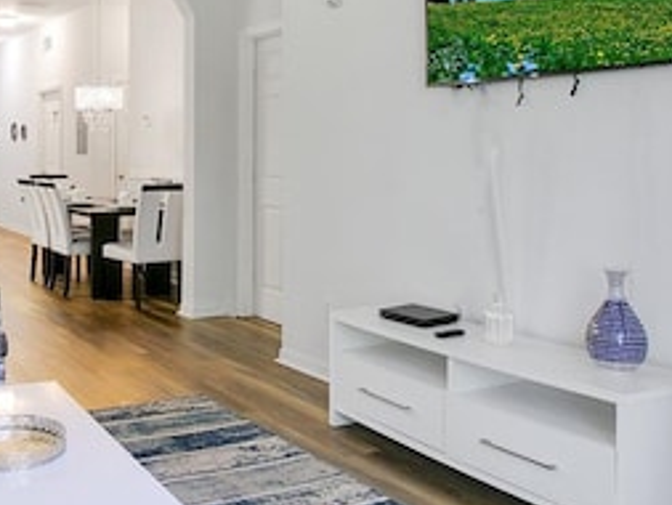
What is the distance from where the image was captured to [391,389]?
138 inches

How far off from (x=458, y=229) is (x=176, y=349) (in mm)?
2100

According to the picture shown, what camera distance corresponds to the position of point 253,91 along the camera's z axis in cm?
601

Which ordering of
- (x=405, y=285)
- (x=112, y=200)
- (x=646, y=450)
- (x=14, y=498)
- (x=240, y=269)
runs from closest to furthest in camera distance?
1. (x=14, y=498)
2. (x=646, y=450)
3. (x=405, y=285)
4. (x=240, y=269)
5. (x=112, y=200)

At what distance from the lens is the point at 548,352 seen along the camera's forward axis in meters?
3.22

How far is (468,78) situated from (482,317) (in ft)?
3.12

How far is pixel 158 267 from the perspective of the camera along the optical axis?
675 cm

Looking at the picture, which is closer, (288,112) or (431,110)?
(431,110)

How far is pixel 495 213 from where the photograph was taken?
3.47 meters

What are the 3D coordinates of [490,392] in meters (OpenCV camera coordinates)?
(0.52, 0.48, 3.26)

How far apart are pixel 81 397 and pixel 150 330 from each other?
1.51 meters

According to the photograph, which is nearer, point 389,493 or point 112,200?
point 389,493

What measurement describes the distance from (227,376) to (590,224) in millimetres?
2121

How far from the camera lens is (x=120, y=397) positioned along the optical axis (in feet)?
13.5

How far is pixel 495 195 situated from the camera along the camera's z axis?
3471 mm

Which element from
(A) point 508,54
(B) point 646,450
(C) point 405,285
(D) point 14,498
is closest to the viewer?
(D) point 14,498

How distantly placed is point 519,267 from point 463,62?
2.71 ft

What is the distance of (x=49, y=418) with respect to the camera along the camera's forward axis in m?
2.36

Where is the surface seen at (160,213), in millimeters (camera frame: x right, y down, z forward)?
(-1301, -284, 6272)

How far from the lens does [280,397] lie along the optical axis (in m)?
4.27

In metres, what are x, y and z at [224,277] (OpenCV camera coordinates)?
(-0.81, 0.18, 6.17)

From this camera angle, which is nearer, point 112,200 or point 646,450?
point 646,450

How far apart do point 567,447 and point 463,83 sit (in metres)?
1.45
